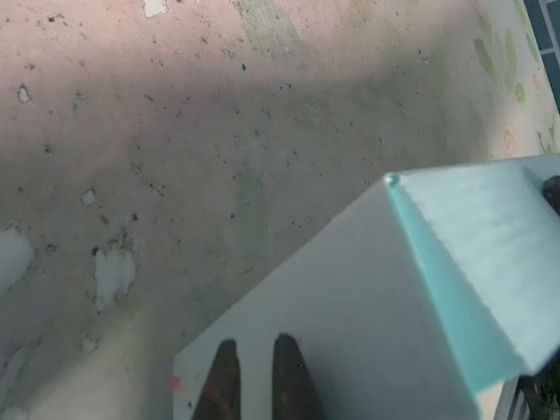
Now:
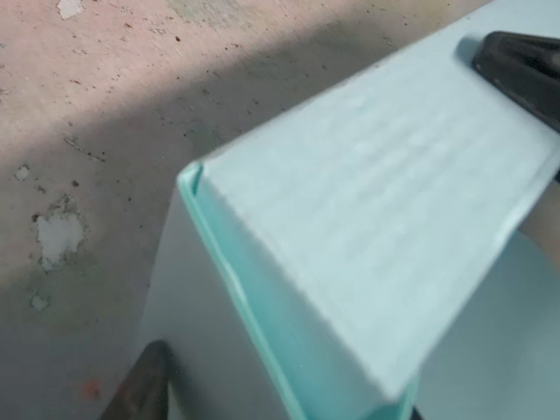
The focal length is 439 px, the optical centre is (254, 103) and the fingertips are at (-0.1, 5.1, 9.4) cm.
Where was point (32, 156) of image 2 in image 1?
[100, 179]
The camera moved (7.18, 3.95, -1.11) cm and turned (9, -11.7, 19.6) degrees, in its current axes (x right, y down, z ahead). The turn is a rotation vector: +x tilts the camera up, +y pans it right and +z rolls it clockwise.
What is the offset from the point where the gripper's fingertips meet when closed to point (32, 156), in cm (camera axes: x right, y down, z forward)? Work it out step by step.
Match in image 1: (100, 179)
Lens distortion: small
Corrected for the turn = (100, 179) rotated by (-9, 11.7, -19.6) degrees = (234, 280)
Parallax in x = 234 - 32 = 202 px
Pixels from centre = 234 - 254 = -20 px
Depth = (focal length * move right - pixels from centre * move ahead) / parallax = (439 * 7.18 - (-20) * (-1.11)) / 202 = (3152.02 - 22.2) / 202 = 3129.82 / 202 = 15.5 cm
Right of the camera: about -7.8 cm
Down from the camera: about 1.7 cm
Offset = (right, down, depth) - fingertips = (-7.8, 1.7, 15.5) - (-0.1, 5.1, 9.4) = (-7.7, -3.4, 6.1) cm
Between the fingers? no
